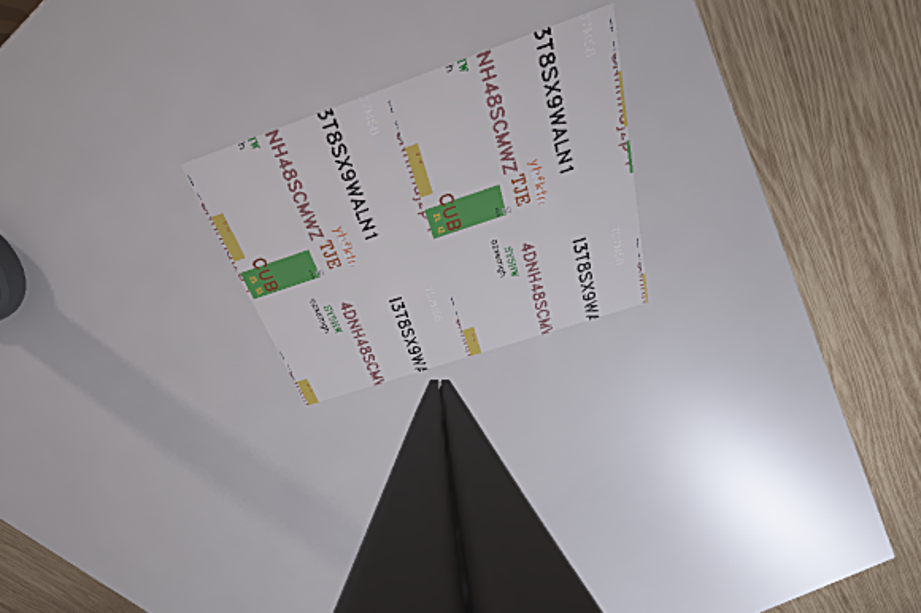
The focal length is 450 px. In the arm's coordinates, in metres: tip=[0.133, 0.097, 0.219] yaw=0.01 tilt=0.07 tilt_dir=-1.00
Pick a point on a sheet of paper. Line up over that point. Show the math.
Sheet of paper: pixel (439, 212)
Spot straight below the gripper: (413, 233)
Error right in the image ≈ 0.019 m
Error up in the image ≈ 0.016 m
Image right, in the arm's axes = (cos(yaw), sin(yaw)) = (cos(0.01), sin(0.01)) = (1.000, 0.010)
Image up, in the arm's axes = (-sin(yaw), cos(yaw)) = (-0.010, 1.000)
Move = error right × image right + error up × image up = 0.019 × (1.000, 0.010) + 0.016 × (-0.010, 1.000) = (0.019, 0.016) m
Goal = tip + move = (0.133, 0.097) + (0.019, 0.016) = (0.152, 0.113) m
Length of the move = √(0.019² + 0.016²) = 0.025 m
Lined up to begin with (within 0.02 m)? 0.025 ≥ 0.02, so no
